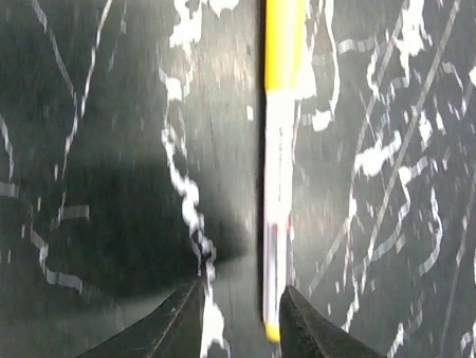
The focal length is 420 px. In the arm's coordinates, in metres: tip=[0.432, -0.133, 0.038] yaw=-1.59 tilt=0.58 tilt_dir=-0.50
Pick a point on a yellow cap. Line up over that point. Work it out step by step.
Yellow cap: pixel (278, 16)
Where the gripper would land: (224, 263)
Gap right in the image ≈ 0.016 m
Gap up in the image ≈ 0.089 m
Image right, in the arm's axes = (cos(yaw), sin(yaw)) = (cos(-1.59), sin(-1.59)) = (-0.019, -1.000)
Image up, in the arm's axes = (-sin(yaw), cos(yaw)) = (1.000, -0.019)
Move = gap right * image right + gap up * image up = 0.016 * (-0.019, -1.000) + 0.089 * (1.000, -0.019) = (0.089, -0.018) m
Goal = tip + move = (0.432, -0.133) + (0.089, -0.018) = (0.521, -0.151) m
Distance to move = sqrt(0.089^2 + (-0.018)^2) = 0.091 m
Lined up already (within 0.02 m)? 0.091 >= 0.02, so no
